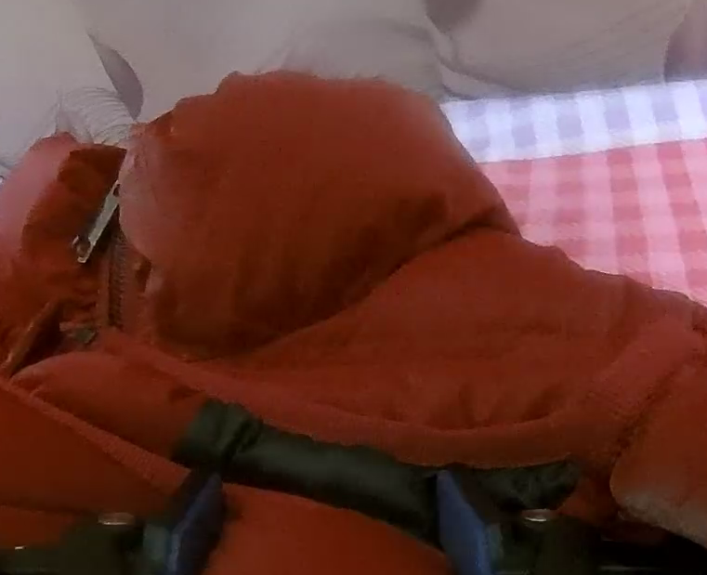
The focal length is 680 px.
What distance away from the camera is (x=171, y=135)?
0.630ft

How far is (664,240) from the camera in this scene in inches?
10.06

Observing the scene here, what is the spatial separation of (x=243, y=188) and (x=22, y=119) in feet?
1.616

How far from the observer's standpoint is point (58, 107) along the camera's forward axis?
0.549 meters

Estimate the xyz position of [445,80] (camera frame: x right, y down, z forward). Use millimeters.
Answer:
(53, -120, 392)

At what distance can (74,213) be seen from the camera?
8.39 inches

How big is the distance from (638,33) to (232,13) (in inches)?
9.36

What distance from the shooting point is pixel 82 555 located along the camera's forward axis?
0.079 meters

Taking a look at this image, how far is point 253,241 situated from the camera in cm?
18.2

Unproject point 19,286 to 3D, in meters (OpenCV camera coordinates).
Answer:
(-0.105, -0.001, 0.203)

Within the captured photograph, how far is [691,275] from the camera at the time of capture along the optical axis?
0.764 ft

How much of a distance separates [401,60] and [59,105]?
1.043ft

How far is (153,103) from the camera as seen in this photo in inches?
18.53

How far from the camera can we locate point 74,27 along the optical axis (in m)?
0.458

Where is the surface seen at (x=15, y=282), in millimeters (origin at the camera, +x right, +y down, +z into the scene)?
(-106, -2, 203)
